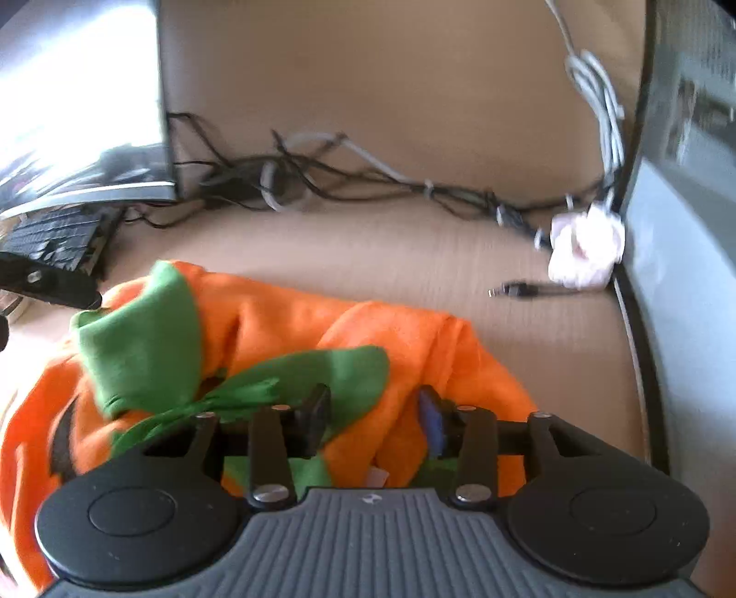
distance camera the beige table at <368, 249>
32.2 cm
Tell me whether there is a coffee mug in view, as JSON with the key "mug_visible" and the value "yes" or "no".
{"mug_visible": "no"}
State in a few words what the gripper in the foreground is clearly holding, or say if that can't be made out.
Nothing clearly held; cloth lies just beyond it
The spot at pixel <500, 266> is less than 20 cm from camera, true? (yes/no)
no
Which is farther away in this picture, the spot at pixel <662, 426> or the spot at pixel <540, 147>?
the spot at pixel <540, 147>
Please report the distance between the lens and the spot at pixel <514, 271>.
29.1 cm
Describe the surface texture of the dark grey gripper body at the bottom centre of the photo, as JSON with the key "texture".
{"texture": "ridged, with parallel vertical grooves"}
